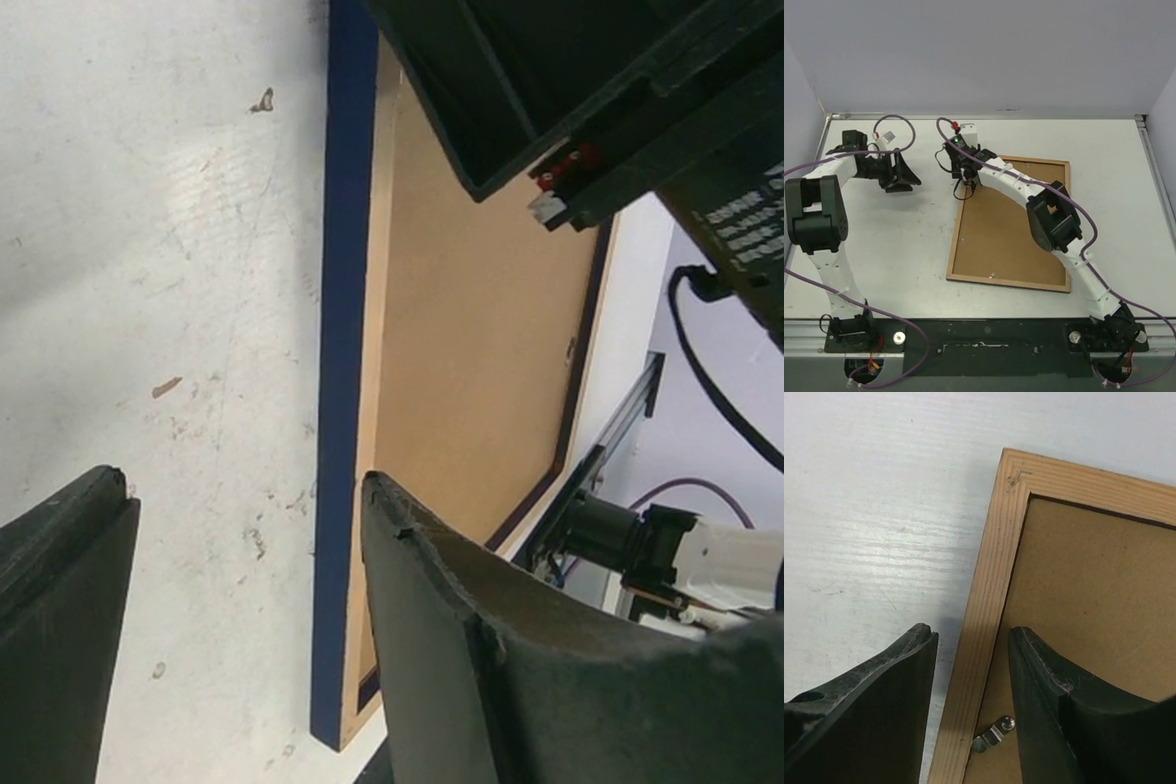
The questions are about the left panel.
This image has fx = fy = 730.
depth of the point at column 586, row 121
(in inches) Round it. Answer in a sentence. The point at column 586, row 121 sits 8 inches from the camera.
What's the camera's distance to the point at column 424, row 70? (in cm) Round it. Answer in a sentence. The point at column 424, row 70 is at a depth of 21 centimeters.
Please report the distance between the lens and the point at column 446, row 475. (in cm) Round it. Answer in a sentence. The z-distance from the camera to the point at column 446, row 475 is 42 centimeters.
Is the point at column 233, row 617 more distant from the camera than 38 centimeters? no
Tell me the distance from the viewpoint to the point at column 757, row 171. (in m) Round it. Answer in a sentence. Seen from the camera, the point at column 757, row 171 lies at a depth of 0.19 meters.
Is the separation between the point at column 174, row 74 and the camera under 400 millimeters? yes
